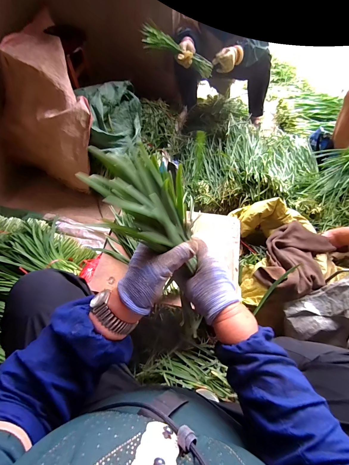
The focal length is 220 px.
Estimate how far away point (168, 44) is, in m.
0.999
